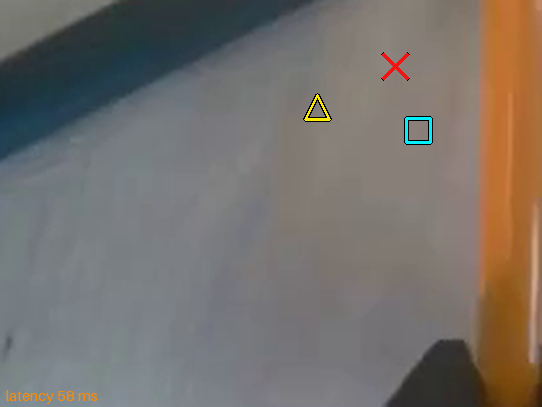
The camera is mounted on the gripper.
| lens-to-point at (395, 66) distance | 11.0 cm. |
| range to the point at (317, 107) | 11.1 cm. |
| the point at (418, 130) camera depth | 11.2 cm. |
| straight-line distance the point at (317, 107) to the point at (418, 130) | 1.4 cm. |
